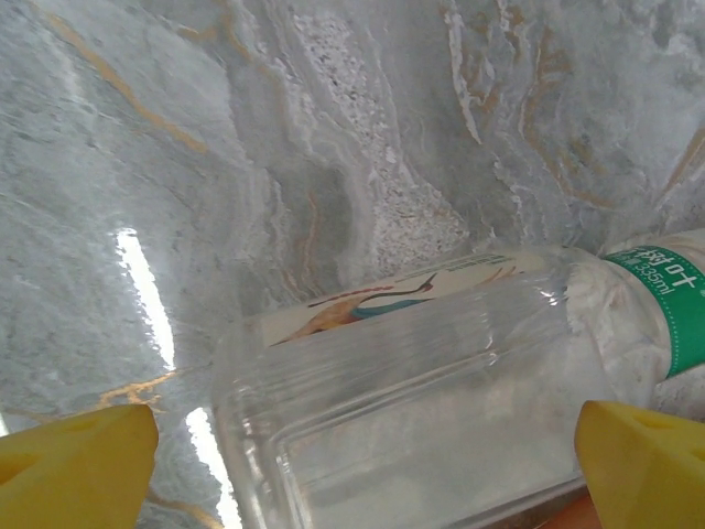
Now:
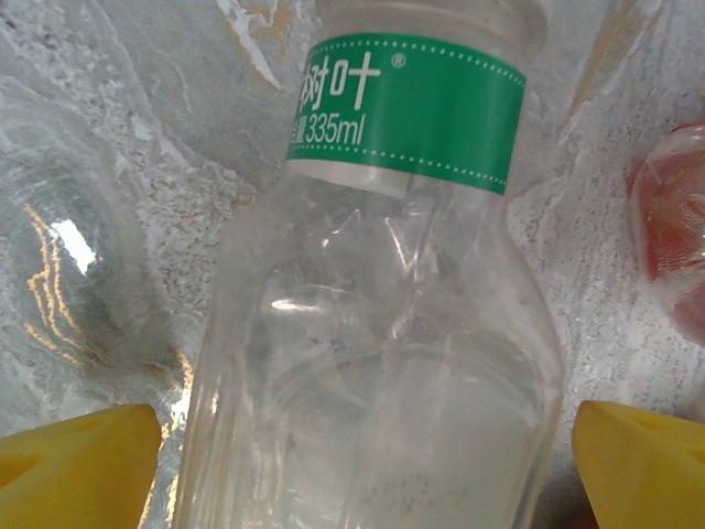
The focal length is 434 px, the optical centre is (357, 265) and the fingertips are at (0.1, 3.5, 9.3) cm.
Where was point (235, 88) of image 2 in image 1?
[452, 139]
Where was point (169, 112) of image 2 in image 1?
[410, 148]
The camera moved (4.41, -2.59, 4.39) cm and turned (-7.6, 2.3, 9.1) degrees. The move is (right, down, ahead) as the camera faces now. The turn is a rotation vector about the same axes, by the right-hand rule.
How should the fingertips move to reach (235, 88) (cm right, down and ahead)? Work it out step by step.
Same point in image 1: (452, 139)
Lens distortion: small
With the camera's turn undone = (452, 139) rotated by (7.6, -2.3, -9.1) degrees = (412, 62)
Shift in x = 412 - 235 = 177 px
Pixels from centre = 412 - 357 = 55 px
Depth = (focal length × move right - pixels from centre × move ahead) / shift = (434 × 4.41 - 55 × 4.39) / 177 = (1913.94 - 241.45) / 177 = 1672.49 / 177 = 9.4 cm
Right of the camera = (x - centre x) × depth / focal length = (235 - 357) × 9.4 / 434 = -2.6 cm
Down from the camera = (y - centre y) × depth / focal length = (88 - 265) × 9.4 / 434 = -3.8 cm
Offset = (right, down, depth) - fingertips = (-2.6, -3.8, 9.4) - (0.1, 3.5, 9.3) = (-2.7, -7.3, 0.1) cm
Would the fingertips close on that exact spot? no
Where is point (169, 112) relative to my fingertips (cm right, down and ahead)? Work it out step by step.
Same point in image 1: (410, 148)
Lens distortion: small
With the camera's turn undone = (410, 148) rotated by (7.6, -2.3, -9.1) degrees = (370, 78)
Shift in x = 370 - 169 = 201 px
Pixels from centre = 370 - 357 = 13 px
Depth = (focal length × move right - pixels from centre × move ahead) / shift = (434 × 4.41 - 13 × 4.39) / 201 = (1913.94 - 57.07) / 201 = 1856.87 / 201 = 9.2 cm
Right of the camera = (x - centre x) × depth / focal length = (169 - 357) × 9.2 / 434 = -4.0 cm
Down from the camera = (y - centre y) × depth / focal length = (112 - 265) × 9.2 / 434 = -3.2 cm
Offset = (right, down, depth) - fingertips = (-4.0, -3.2, 9.2) - (0.1, 3.5, 9.3) = (-4.1, -6.7, -0.1) cm
Would the fingertips close on that exact spot? no
